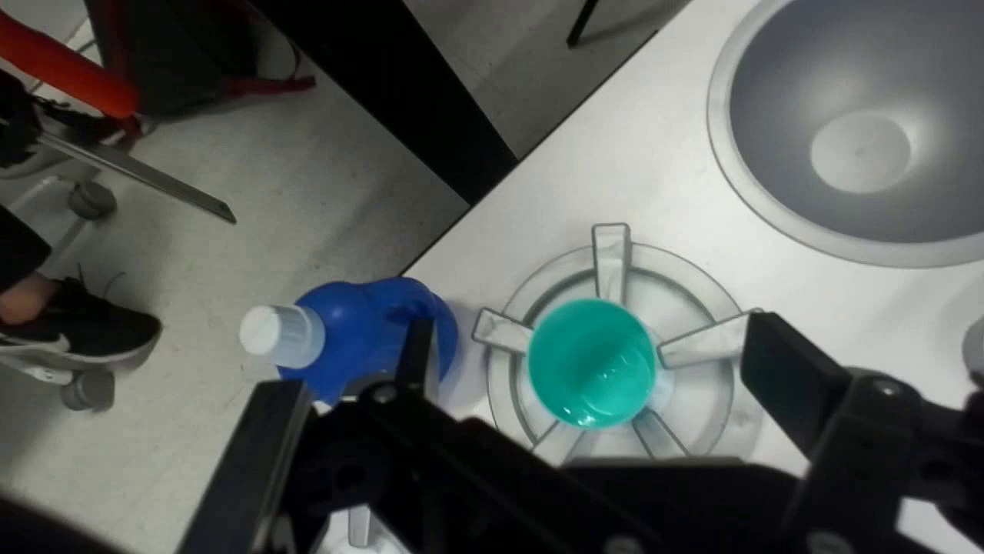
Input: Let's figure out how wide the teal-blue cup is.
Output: about 1.8 inches
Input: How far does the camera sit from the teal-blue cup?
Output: about 8.0 inches
